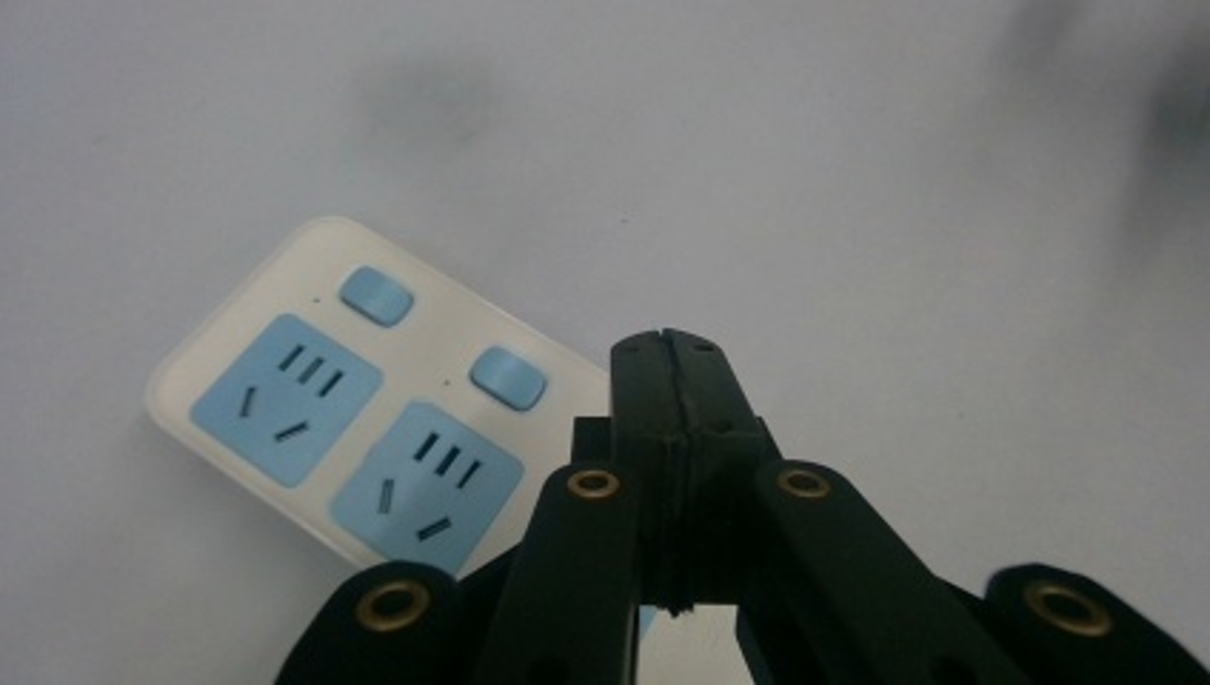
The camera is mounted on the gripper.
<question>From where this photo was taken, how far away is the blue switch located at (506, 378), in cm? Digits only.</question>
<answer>15.8</answer>
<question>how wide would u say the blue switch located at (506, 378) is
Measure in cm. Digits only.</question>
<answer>1.2</answer>
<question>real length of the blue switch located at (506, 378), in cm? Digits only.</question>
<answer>1.8</answer>
